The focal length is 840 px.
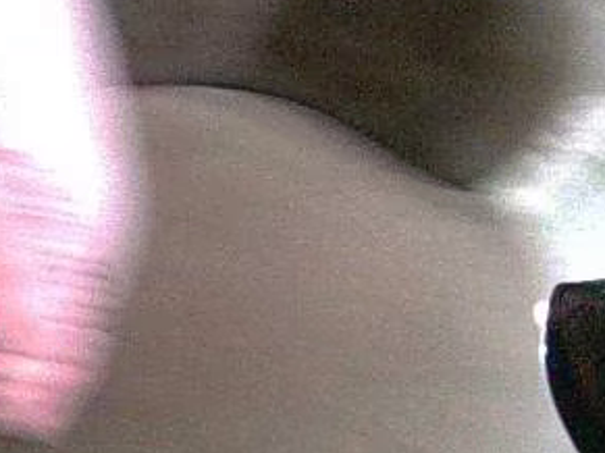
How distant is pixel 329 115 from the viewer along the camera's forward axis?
841 millimetres

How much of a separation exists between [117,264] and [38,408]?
5.13 inches

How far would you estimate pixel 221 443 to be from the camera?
20.25 inches

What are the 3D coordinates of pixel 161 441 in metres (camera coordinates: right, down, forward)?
(-0.085, 0.130, 0.501)

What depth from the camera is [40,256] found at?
45.6 cm

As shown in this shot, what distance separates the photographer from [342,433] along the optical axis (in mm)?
551

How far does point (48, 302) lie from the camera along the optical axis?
467mm

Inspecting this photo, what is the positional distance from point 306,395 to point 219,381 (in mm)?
60

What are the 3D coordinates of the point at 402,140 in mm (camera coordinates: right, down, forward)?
(95, -83, 835)

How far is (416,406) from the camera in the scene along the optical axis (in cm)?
59.0

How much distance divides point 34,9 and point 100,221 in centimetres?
14.5

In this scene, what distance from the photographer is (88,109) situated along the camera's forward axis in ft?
1.716

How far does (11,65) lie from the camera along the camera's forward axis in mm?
430

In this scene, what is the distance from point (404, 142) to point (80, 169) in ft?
1.344

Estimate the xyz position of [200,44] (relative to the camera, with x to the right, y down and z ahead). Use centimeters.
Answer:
(-9.7, -17.2, 79.3)

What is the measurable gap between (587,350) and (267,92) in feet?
2.486

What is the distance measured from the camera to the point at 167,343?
21.52 inches
